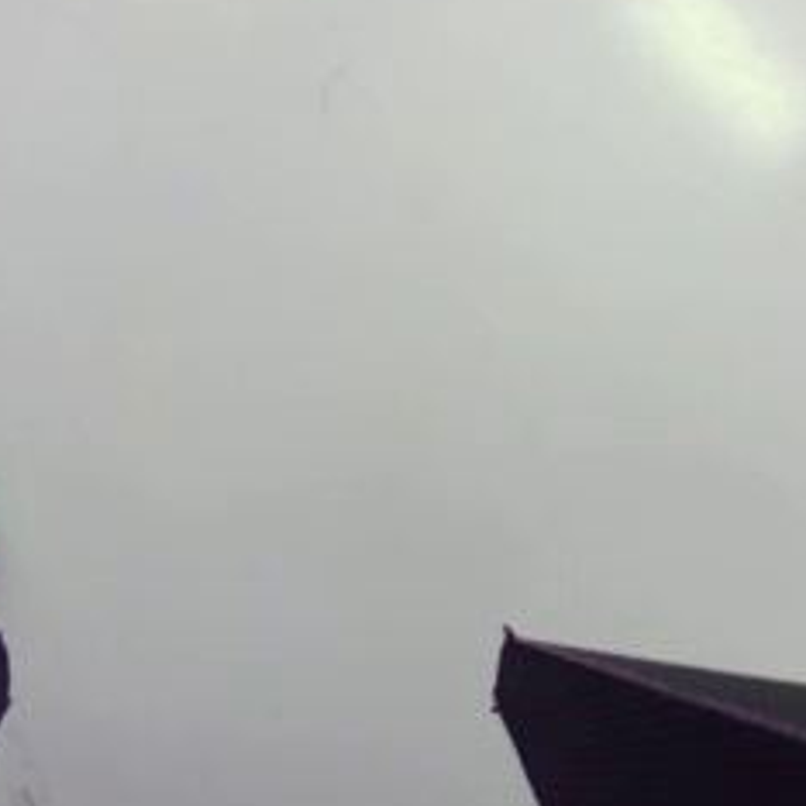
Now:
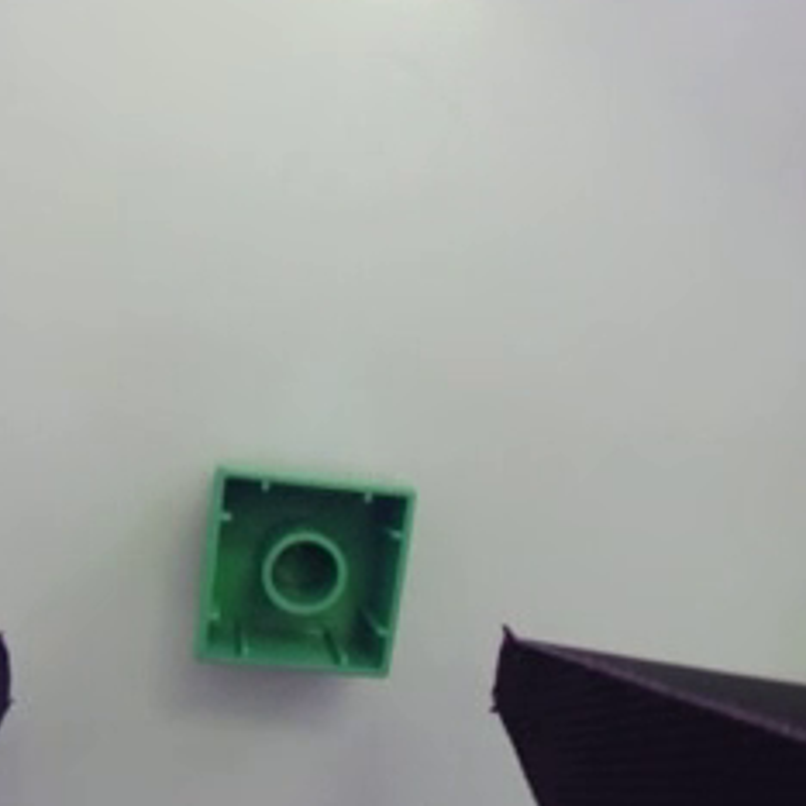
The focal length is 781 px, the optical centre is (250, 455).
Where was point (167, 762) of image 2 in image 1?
[712, 484]
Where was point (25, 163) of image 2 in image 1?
[716, 101]
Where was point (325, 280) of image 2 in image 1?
out of view
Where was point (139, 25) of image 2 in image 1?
[777, 57]
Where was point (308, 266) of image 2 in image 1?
out of view
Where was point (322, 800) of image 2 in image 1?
[784, 546]
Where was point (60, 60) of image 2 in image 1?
[737, 55]
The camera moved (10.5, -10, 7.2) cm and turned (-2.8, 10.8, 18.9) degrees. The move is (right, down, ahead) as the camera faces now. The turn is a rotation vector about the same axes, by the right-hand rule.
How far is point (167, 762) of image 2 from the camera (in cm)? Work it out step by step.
Match in image 1: (712, 484)
Lens distortion: too large to triangulate
Depth by eye ≈ 14.7 cm
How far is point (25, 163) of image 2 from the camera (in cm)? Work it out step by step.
Match in image 1: (716, 101)
Lens distortion: too large to triangulate
Depth by eye ≈ 13.7 cm
